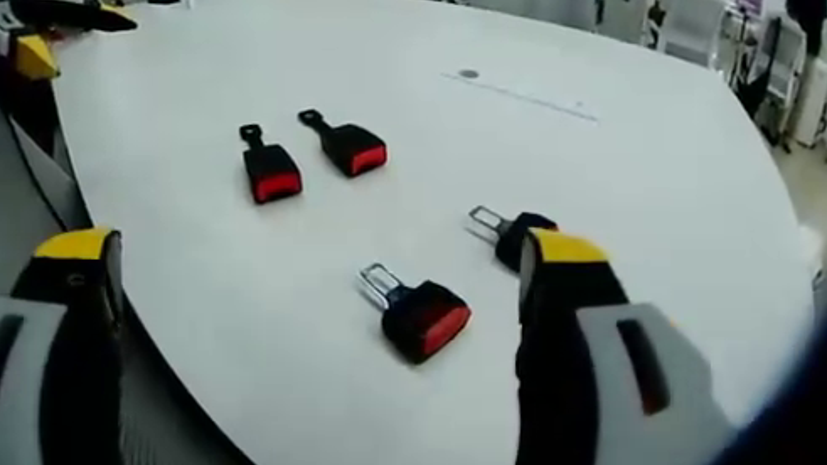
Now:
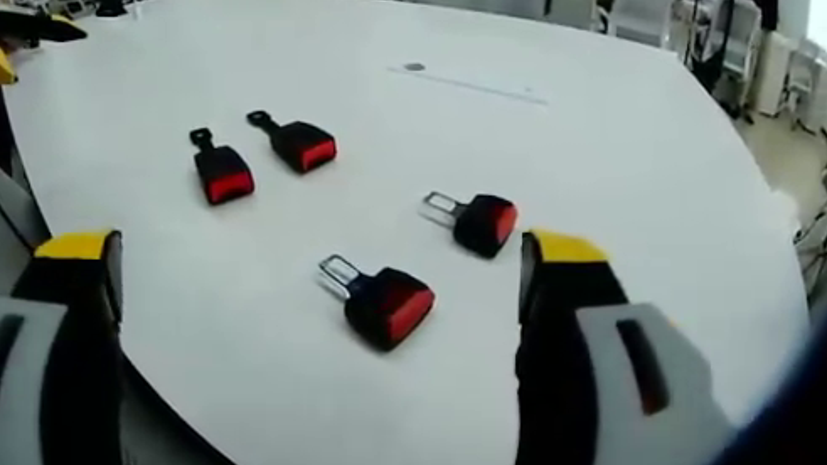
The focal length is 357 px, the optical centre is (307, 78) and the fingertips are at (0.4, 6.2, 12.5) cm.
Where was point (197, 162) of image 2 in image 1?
[246, 159]
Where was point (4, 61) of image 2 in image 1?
[46, 54]
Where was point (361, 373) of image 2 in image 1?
[389, 383]
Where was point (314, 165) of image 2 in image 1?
[363, 170]
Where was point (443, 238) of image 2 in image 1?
[485, 254]
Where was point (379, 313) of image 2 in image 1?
[416, 327]
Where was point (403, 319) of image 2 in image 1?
[438, 333]
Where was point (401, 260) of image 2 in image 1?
[442, 274]
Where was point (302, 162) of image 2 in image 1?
[351, 166]
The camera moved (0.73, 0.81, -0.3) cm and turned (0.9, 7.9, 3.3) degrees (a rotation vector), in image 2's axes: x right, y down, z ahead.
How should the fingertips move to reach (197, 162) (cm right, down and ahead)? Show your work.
In image 1: (246, 159)
Lens distortion: too large to triangulate
Depth by eye ~ 35.7 cm
Right of the camera ~ -11.6 cm
Down from the camera ~ 8.8 cm
Offset = (right, down, depth) - fingertips = (-11.6, 8.8, 35.7) - (0.4, 6.2, 12.5) = (-12.0, 2.6, 23.2) cm
If I closed now, would that point be between the fingertips? no
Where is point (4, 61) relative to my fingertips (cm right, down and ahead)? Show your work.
In image 1: (46, 54)
Lens distortion: too large to triangulate
Depth by eye ~ 19.7 cm
Right of the camera ~ -23.0 cm
Down from the camera ~ -1.3 cm
Offset = (right, down, depth) - fingertips = (-23.0, -1.3, 19.7) - (0.4, 6.2, 12.5) = (-23.4, -7.5, 7.2) cm
If I closed now, would that point be between the fingertips? no
